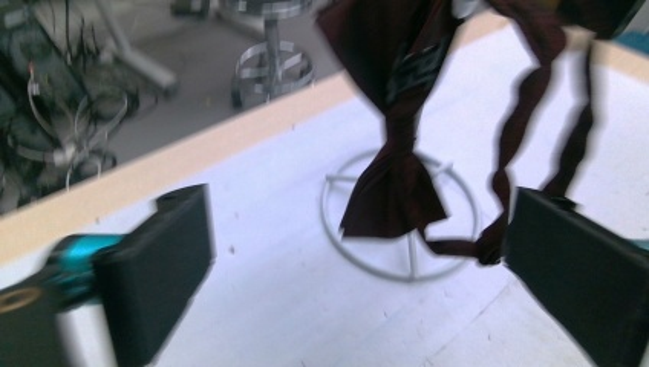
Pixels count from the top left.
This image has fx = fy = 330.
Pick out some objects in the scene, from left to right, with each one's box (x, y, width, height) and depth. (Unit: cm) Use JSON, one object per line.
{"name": "metal stool", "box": [222, 0, 92, 109], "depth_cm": 128.9}
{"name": "round metal wire stand", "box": [320, 151, 161, 132], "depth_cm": 26.0}

